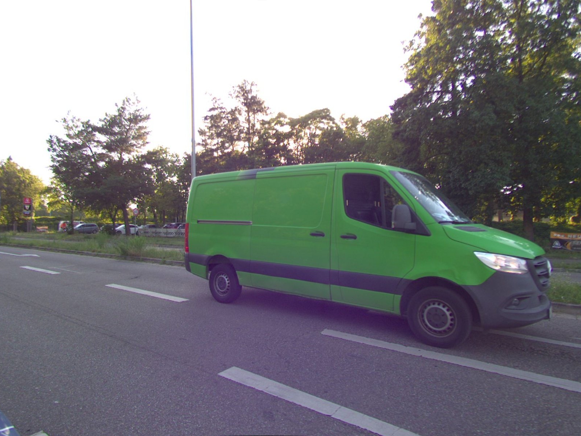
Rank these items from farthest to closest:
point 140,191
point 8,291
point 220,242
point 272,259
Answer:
point 140,191, point 8,291, point 220,242, point 272,259

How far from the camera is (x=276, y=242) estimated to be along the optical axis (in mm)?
5667

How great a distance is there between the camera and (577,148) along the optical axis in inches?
763

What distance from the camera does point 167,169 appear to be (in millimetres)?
66261

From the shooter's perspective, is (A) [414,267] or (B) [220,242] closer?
(A) [414,267]

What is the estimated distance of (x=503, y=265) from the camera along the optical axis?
14.6ft

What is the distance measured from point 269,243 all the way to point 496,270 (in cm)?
305

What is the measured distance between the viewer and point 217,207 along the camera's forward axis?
21.5ft

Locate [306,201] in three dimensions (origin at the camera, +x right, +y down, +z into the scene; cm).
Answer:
(23, -24, 541)

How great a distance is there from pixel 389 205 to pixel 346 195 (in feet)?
5.80

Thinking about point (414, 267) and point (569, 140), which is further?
point (569, 140)

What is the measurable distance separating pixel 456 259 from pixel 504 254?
2.32 ft

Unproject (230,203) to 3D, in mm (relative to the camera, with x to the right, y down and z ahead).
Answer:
(-1063, -247, 6352)

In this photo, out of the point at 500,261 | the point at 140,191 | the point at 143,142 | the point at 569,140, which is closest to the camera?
the point at 500,261

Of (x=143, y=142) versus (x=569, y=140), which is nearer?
(x=569, y=140)

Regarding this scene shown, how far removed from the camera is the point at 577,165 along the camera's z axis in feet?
65.9

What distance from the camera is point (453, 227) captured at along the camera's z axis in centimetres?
472

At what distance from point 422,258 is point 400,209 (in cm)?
67

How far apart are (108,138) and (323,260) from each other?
126 ft

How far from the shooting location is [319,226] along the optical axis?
17.2 ft

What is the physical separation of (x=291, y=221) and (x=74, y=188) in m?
39.5

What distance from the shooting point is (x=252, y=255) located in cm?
595

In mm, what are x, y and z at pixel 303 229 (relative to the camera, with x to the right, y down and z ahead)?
(191, 165, 5401)
